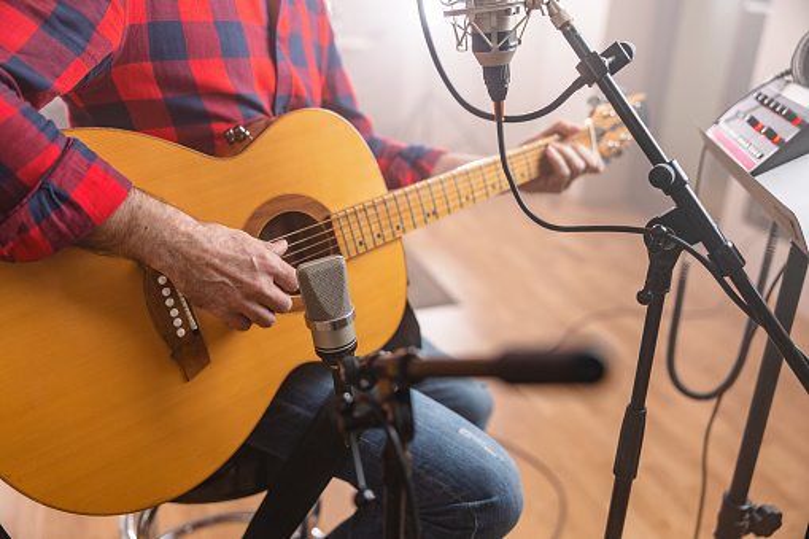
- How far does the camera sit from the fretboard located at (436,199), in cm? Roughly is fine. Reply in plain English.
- Relative to the camera, the fretboard located at (436,199) sits at a depth of 143 centimeters.
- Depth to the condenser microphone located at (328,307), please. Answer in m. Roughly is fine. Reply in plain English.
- Relative to the camera, the condenser microphone located at (328,307) sits at a depth of 0.94 meters.
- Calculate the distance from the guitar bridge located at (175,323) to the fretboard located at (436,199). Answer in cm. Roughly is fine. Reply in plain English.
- distance from the guitar bridge located at (175,323) to the fretboard located at (436,199) is roughly 46 centimeters
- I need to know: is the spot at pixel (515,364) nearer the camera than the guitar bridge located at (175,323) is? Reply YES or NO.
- YES
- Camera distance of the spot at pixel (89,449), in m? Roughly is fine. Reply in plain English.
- From where the picture was taken, the spot at pixel (89,449) is about 1.16 meters away.
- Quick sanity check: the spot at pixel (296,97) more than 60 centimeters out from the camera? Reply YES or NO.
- YES
